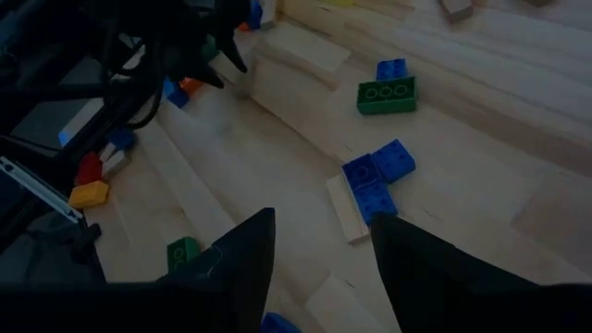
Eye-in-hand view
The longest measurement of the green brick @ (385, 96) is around 2.5 inches.
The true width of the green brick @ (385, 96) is 1.5 inches.
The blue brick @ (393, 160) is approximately 1.3 inches in width.
